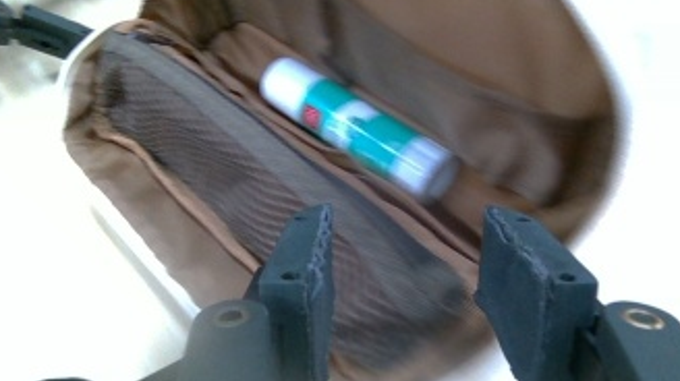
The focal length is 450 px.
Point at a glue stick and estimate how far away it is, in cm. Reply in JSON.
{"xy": [361, 127], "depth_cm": 18.8}
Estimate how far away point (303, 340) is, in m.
0.07
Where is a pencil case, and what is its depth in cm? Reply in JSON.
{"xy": [168, 206], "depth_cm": 19.0}
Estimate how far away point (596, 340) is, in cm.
6.9
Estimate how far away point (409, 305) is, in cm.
10.7
